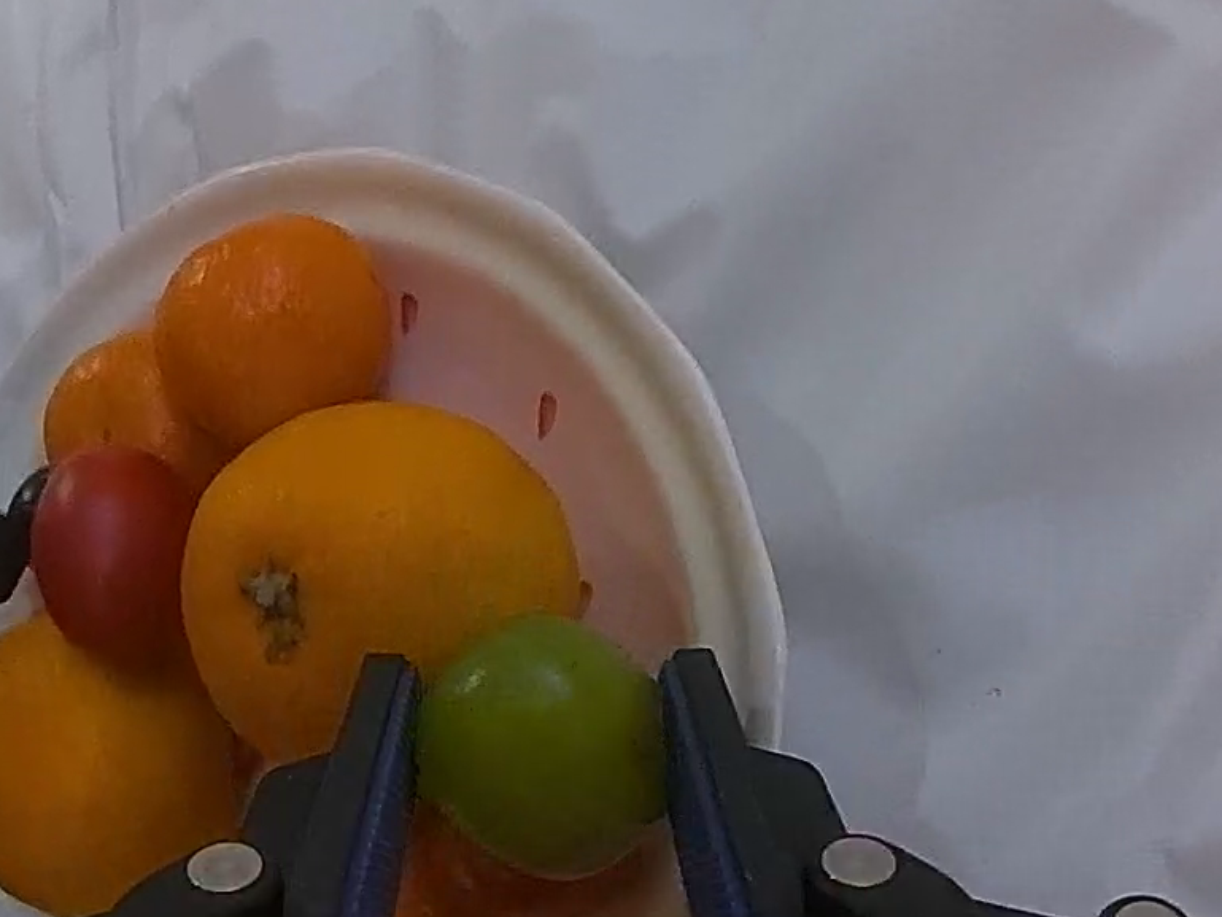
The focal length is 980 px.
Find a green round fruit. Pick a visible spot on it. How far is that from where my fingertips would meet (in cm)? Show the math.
Where the fingertips would meet: pixel (543, 705), depth ~ 12.9 cm
Green round fruit: pixel (541, 728), depth ~ 10.8 cm
Forward = object depth - fingertip depth = 10.8 - 12.9 = -2.1 cm
Right of the fingertips ~ 0.0 cm
Down from the fingertips ~ -0.3 cm
Straight-line distance = sqrt(forward**2 + right**2 + down**2) = sqrt((-2.1)**2 + 0.0**2 + (-0.3)**2) = 2.1 cm
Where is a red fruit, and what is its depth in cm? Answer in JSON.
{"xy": [116, 514], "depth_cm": 15.5}
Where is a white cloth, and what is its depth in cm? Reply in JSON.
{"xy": [1221, 177], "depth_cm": 11.9}
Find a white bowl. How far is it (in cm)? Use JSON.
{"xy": [523, 334], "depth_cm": 16.5}
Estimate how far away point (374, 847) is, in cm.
8.9
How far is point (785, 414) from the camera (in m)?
0.148
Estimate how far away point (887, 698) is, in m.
0.134
